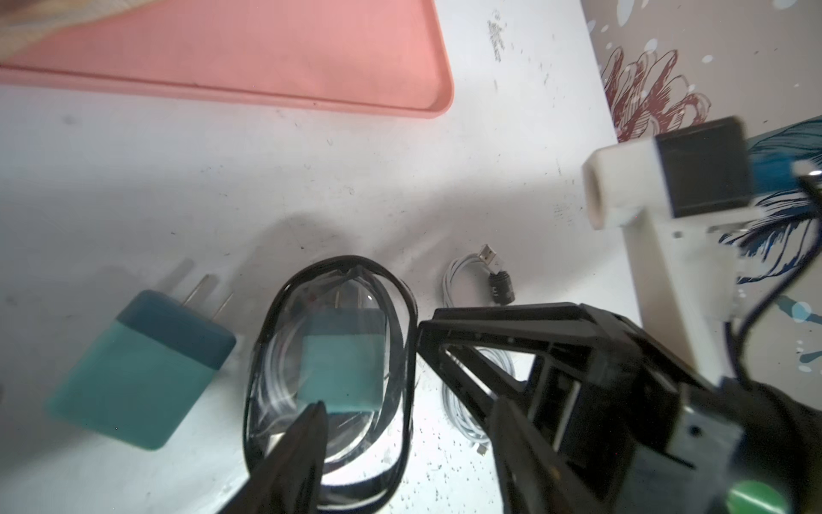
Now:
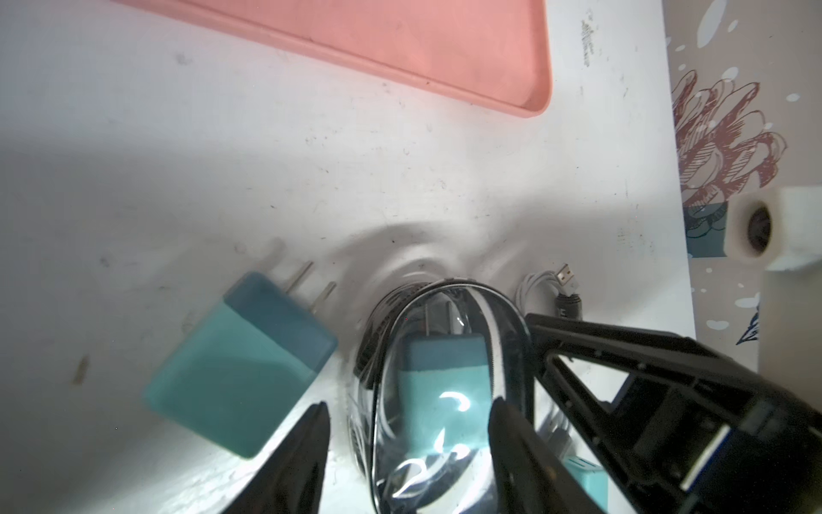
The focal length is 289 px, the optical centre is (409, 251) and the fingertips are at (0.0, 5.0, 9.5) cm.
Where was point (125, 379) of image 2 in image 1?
[41, 399]
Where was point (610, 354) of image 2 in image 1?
[488, 334]
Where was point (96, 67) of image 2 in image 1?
out of view
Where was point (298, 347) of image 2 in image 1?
[195, 350]
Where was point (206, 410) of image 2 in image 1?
[104, 411]
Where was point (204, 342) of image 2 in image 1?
[97, 356]
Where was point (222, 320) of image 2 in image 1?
[114, 335]
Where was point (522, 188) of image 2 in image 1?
[438, 181]
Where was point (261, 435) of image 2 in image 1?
[165, 429]
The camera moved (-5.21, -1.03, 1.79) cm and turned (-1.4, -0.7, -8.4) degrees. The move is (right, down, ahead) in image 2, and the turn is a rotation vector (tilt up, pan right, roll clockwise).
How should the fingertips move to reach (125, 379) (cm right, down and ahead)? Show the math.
In image 1: (41, 399)
Lens distortion: small
Corrected for the turn = (41, 399) rotated by (1.4, 0.7, 8.4) degrees = (37, 335)
Parallax in x = 37 - 125 = -88 px
Pixels from centre = 37 - 409 = -372 px
Depth = (focal length * move right - pixels from centre * move ahead) / parallax = (289 * (-5.21) - (-372) * 1.79) / (-88) = (-1505.69 - (-665.88)) / (-88) = -839.81 / (-88) = 9.5 cm
Right of the camera: about -9.3 cm
Down from the camera: about 4.0 cm
From the fingertips = (right, down, depth) - fingertips = (-9.3, 4.0, 9.5) - (0.0, 5.0, 9.5) = (-9.3, -1.0, 0.0) cm
Between the fingers? no
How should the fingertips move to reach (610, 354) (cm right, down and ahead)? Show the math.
In image 1: (488, 334)
Lens distortion: small
Corrected for the turn = (488, 334) rotated by (1.4, 0.7, 8.4) degrees = (479, 338)
Parallax in x = 479 - 610 = -131 px
Pixels from centre = 479 - 409 = 70 px
Depth = (focal length * move right - pixels from centre * move ahead) / parallax = (289 * (-5.21) - 70 * 1.79) / (-131) = (-1505.69 - 125.3) / (-131) = -1630.99 / (-131) = 12.5 cm
Right of the camera: about 8.7 cm
Down from the camera: about 4.2 cm
From the fingertips = (right, down, depth) - fingertips = (8.7, 4.2, 12.5) - (0.0, 5.0, 9.5) = (8.7, -0.8, 3.0) cm
Between the fingers? no
